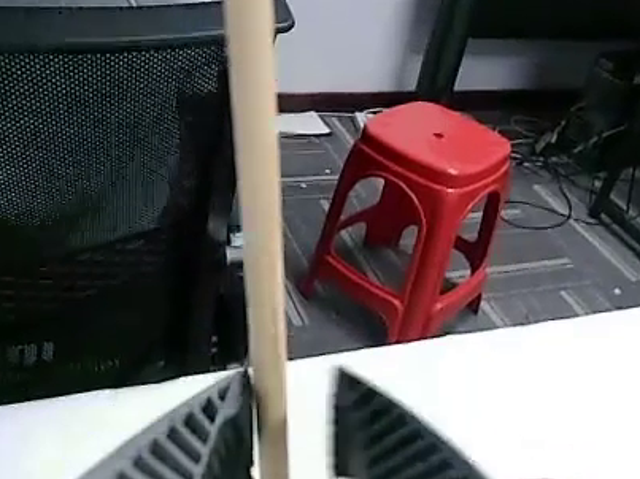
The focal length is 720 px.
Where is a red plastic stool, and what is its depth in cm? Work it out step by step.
Position in the image: (437, 160)
Opposite edges: (382, 316), (456, 113)
Size in the image = √((456 - 382)² + (316 - 113)²) = 216 px
Actual size ≈ 42.6 cm
Depth = focal length × actual size / size in the image = 720 × 42.6 / 216 = 142.0 cm
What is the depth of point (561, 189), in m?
2.04
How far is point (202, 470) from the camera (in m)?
0.10
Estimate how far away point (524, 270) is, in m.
1.76
